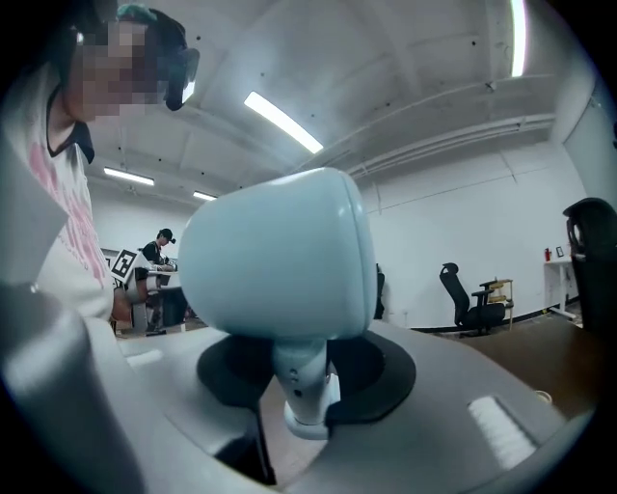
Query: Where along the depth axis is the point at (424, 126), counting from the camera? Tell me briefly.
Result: About 1.82 m.
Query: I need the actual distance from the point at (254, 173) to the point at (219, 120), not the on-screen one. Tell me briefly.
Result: About 1.50 m apart.
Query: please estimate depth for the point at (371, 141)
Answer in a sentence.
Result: It's roughly 2.44 m from the lens.
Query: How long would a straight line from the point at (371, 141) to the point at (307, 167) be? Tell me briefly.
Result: Approximately 1.49 m.
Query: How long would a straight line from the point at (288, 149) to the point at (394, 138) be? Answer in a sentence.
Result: I'd say 2.14 m.
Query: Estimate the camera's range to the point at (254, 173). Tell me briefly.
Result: 3.23 m.
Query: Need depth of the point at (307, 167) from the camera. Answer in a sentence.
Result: I'd estimate 3.11 m.
